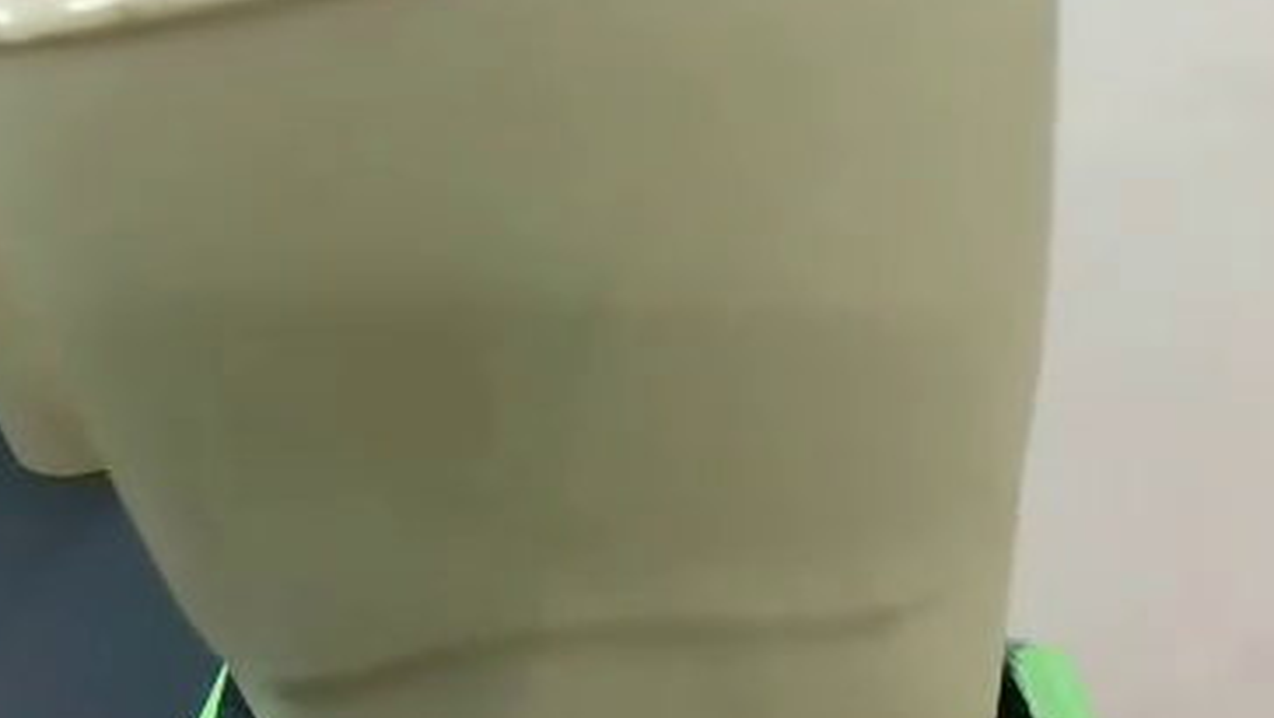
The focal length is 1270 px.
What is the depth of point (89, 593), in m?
0.27
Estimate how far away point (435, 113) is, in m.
0.06
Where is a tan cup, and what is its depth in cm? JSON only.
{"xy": [519, 187], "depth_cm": 6.0}
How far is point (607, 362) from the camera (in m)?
0.07
